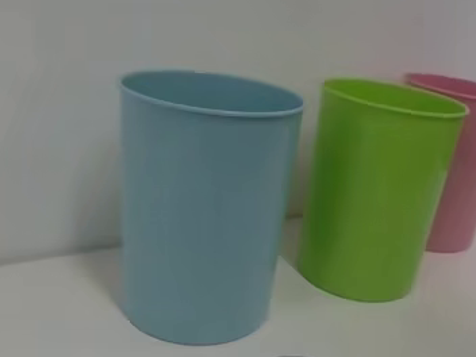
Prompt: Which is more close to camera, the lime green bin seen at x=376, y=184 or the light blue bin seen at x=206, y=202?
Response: The light blue bin.

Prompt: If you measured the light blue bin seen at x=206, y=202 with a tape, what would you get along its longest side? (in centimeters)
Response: About 26.4 cm.

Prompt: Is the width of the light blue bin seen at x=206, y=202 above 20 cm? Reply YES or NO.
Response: NO.

